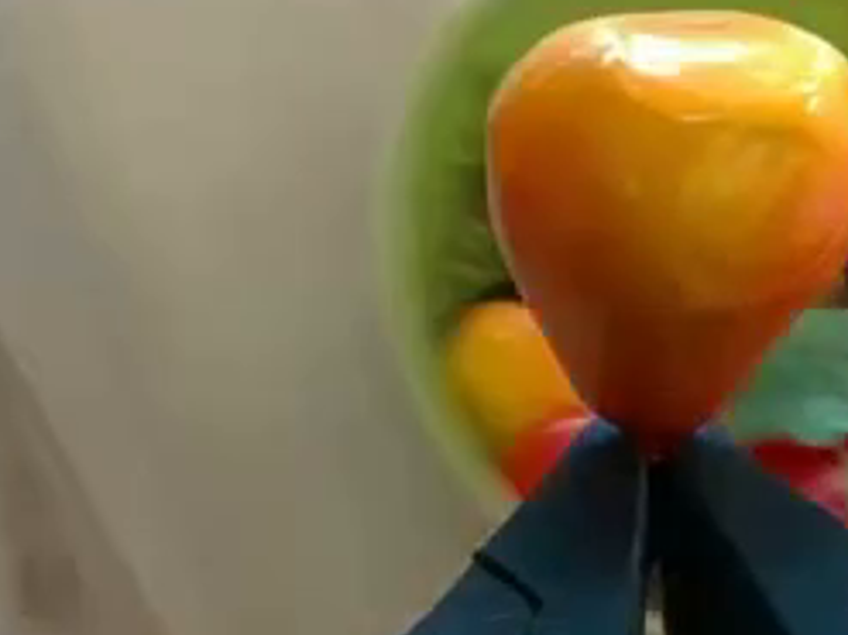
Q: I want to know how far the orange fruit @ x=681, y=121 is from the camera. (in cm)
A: 8.6 cm.
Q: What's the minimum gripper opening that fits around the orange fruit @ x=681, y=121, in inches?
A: 1.2 in.
